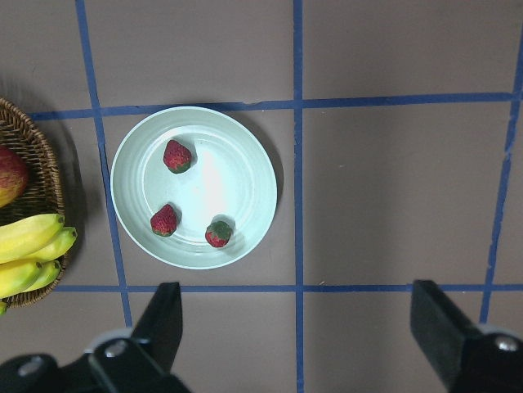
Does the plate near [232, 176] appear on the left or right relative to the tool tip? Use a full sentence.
With respect to the fingers, the plate is located on the left.
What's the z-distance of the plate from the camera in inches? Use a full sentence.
Looking through the camera, the plate is about 18.1in away.
